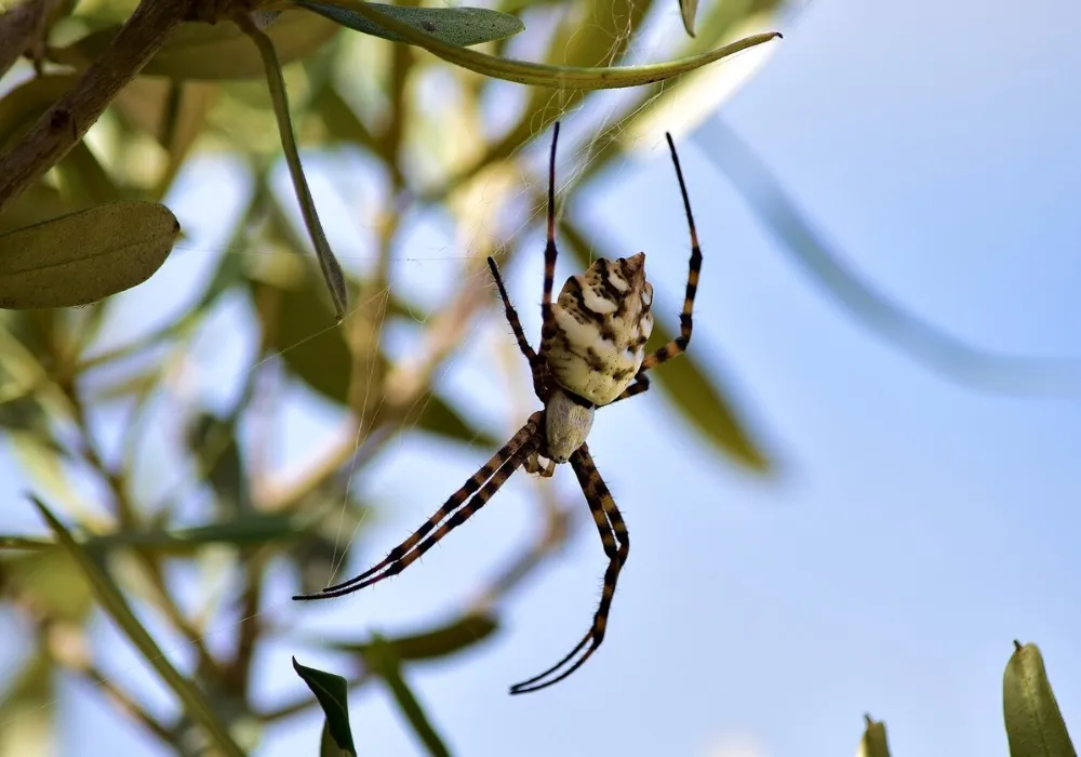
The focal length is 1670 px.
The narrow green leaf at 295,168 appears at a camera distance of 18.6cm.
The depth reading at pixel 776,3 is 26.5cm.
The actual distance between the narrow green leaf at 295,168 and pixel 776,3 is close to 10.8cm.
